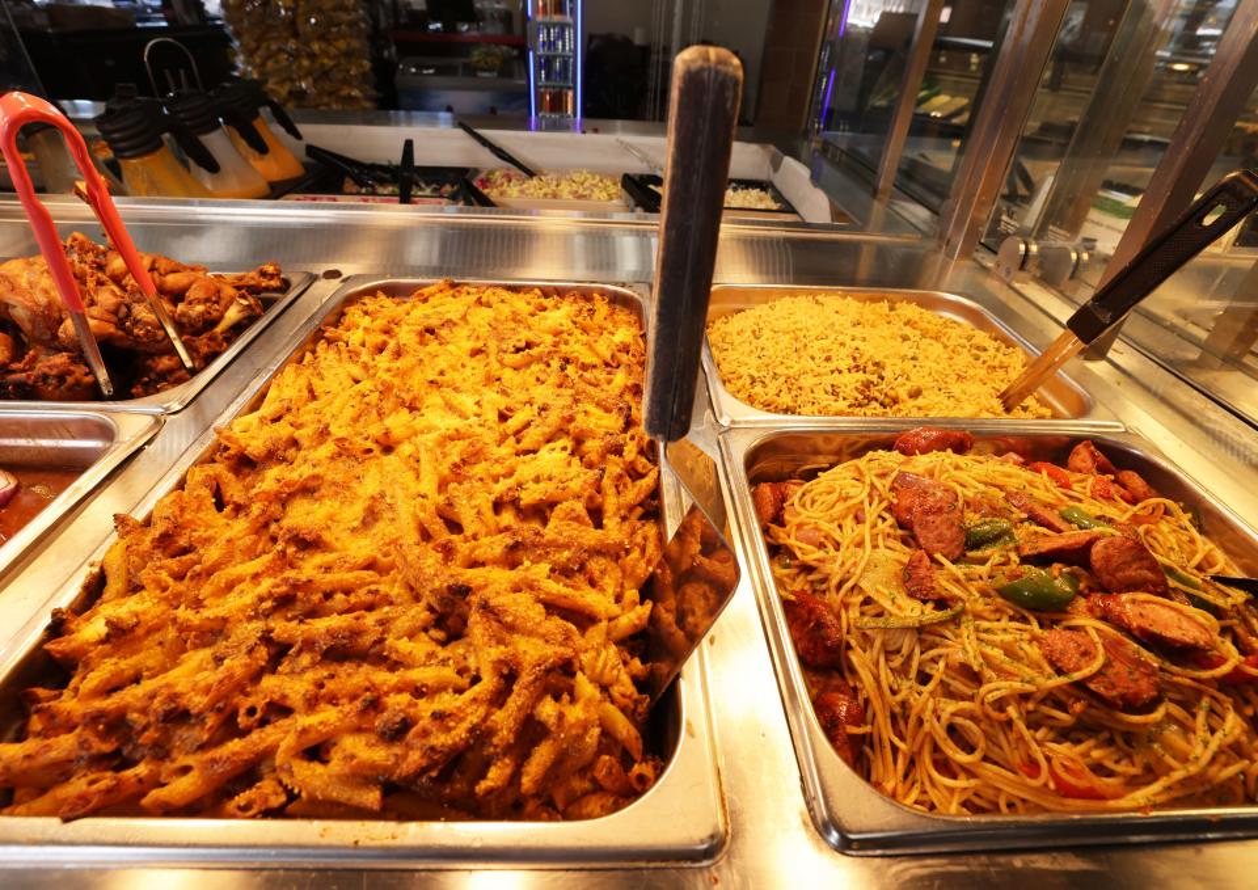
[request] What distance separates the sliced sausage at <1152, 621> from the camera?
a) 230 mm b) 161 mm c) 330 mm d) 113 mm
[reply] c) 330 mm
[request] How much does the sliced sausage at <1152, 621> measure along its longest side?
a) 29 mm b) 61 mm
[reply] b) 61 mm
